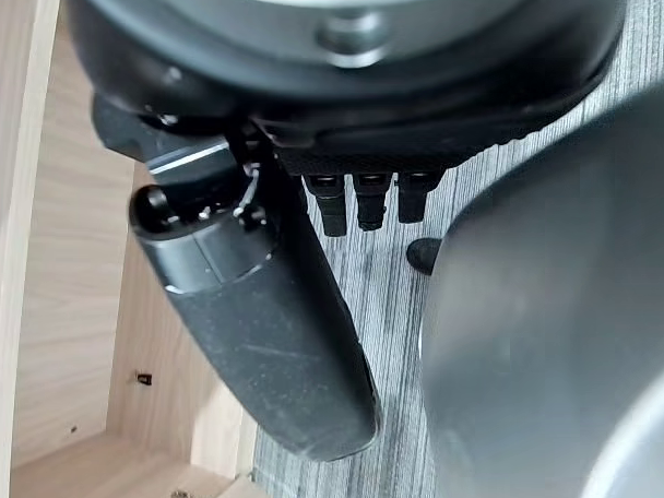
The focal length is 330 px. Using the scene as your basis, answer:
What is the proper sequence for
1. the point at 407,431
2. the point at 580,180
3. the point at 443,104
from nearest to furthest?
1. the point at 443,104
2. the point at 580,180
3. the point at 407,431

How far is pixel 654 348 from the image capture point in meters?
0.086

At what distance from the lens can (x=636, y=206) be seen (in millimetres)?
90

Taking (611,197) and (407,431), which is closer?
(611,197)

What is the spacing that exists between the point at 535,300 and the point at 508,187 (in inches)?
1.50

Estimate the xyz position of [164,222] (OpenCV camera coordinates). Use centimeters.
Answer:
(-3.3, -0.5, 6.5)

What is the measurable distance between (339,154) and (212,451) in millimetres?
675

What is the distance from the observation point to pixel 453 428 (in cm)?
11.6

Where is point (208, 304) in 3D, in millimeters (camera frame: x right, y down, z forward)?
(-25, 11, 67)

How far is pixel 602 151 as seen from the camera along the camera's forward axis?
93 millimetres

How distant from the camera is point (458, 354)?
111 mm

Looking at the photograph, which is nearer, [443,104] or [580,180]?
[443,104]

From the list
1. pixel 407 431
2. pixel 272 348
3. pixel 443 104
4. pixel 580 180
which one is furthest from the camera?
pixel 407 431

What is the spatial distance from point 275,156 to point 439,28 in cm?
3.5

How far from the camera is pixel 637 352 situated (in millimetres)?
91

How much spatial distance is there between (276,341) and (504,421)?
0.082m

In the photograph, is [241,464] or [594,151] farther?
[241,464]

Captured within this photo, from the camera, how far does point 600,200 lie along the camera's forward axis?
96mm

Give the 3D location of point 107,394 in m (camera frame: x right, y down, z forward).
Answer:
(-0.450, 0.293, 0.656)

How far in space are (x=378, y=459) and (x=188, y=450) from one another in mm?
349

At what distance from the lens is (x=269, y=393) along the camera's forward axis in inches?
3.05

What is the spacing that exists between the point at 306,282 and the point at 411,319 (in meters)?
0.533

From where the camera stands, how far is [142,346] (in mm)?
643
